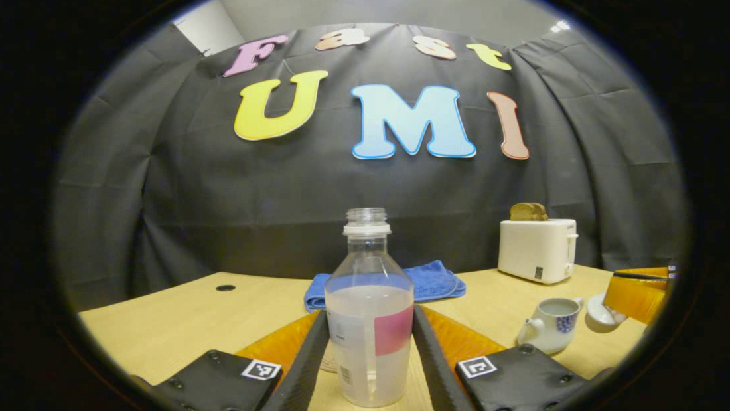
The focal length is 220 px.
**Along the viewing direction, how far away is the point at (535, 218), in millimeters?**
425mm

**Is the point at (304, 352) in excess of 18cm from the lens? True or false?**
False

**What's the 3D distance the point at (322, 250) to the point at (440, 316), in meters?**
0.491m

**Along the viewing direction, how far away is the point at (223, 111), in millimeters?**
594mm

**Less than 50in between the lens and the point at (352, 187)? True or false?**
True

